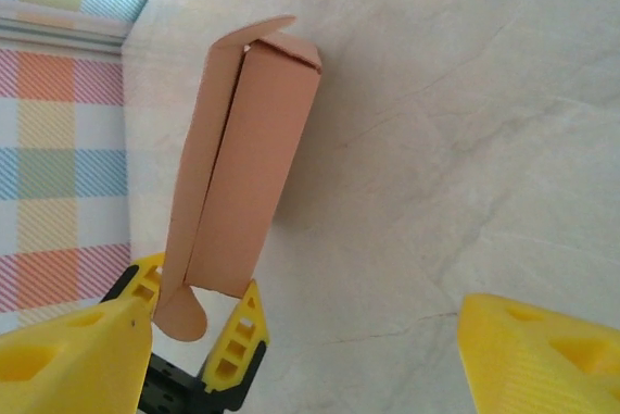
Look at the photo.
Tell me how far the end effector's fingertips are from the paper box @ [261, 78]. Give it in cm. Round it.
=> 14 cm
